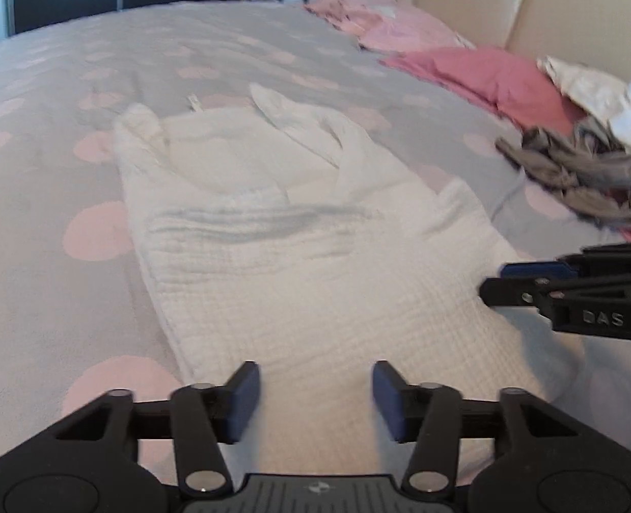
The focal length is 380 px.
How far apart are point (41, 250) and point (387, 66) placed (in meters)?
0.75

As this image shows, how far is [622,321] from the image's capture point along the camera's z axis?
0.415ft

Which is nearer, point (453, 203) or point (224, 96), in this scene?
point (453, 203)

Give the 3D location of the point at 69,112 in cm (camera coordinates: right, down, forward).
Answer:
(-33.1, -19.9, 40.8)

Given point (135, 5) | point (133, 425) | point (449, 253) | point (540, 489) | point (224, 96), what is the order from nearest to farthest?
point (540, 489) → point (133, 425) → point (449, 253) → point (224, 96) → point (135, 5)

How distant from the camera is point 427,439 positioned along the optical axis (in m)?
0.07

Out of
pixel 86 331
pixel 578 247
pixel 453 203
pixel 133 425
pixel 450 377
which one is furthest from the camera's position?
pixel 578 247

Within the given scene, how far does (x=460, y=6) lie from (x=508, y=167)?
0.91m

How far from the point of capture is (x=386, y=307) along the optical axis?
20.2 cm

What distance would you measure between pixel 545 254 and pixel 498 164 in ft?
0.59

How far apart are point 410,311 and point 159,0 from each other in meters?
2.40

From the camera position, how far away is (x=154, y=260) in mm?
199

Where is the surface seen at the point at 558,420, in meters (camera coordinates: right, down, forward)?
(0.057, 0.038, 0.070)

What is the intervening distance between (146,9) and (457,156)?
1.25 meters

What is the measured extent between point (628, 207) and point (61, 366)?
0.67m

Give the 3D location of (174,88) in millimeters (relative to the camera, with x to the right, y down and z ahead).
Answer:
(-204, -248, 492)

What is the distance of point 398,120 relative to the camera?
50.9cm

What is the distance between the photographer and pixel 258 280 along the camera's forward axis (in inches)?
8.31

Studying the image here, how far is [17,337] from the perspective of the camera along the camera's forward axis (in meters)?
0.18

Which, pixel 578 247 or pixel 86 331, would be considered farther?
pixel 578 247

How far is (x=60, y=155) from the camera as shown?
1.087ft

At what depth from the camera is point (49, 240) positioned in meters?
0.24

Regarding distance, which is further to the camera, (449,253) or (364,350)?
(449,253)
